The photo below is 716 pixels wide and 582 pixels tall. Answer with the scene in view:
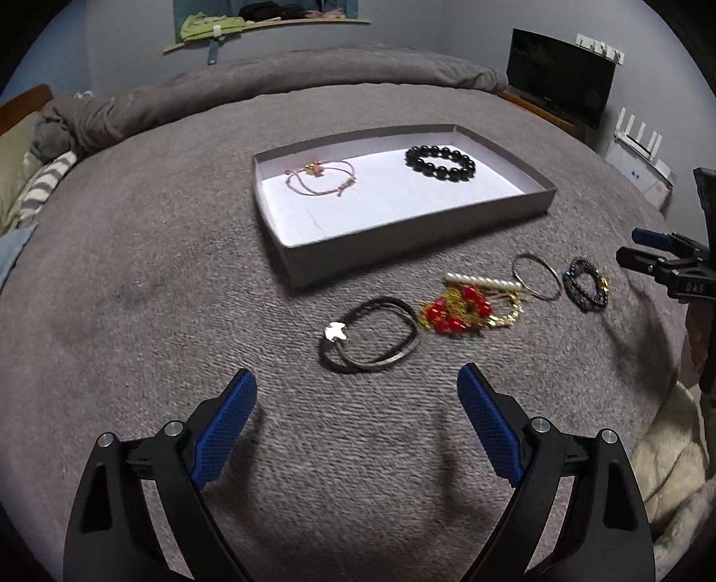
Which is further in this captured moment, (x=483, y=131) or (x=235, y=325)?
(x=483, y=131)

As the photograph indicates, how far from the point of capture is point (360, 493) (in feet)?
0.358

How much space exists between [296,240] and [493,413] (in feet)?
0.618

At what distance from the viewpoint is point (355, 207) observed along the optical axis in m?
0.246

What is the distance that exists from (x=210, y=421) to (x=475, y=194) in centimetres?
30.1

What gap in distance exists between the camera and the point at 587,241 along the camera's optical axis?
0.739ft

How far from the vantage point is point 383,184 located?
0.896ft

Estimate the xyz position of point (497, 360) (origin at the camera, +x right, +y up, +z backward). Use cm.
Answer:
(8.6, -4.0, -15.1)

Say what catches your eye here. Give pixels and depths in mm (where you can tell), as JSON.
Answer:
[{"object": "silver bangle", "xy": [536, 276]}, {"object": "grey tray", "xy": [403, 228], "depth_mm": 179}, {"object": "silver charm", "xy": [369, 336], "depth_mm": 162}, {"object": "pink cord bracelet", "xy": [320, 181]}, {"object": "fluffy cream fabric", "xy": [671, 470]}, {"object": "dark beaded bracelet", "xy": [586, 289]}]

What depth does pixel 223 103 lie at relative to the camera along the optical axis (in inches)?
22.03

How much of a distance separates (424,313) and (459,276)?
0.135 feet

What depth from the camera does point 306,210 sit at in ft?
0.804

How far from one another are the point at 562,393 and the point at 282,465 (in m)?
0.178

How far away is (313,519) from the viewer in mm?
100

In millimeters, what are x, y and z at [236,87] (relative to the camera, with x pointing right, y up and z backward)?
(-334, 572, -542)

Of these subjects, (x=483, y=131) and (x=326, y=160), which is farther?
(x=483, y=131)

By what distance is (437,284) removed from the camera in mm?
187

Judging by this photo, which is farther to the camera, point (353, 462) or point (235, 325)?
point (235, 325)
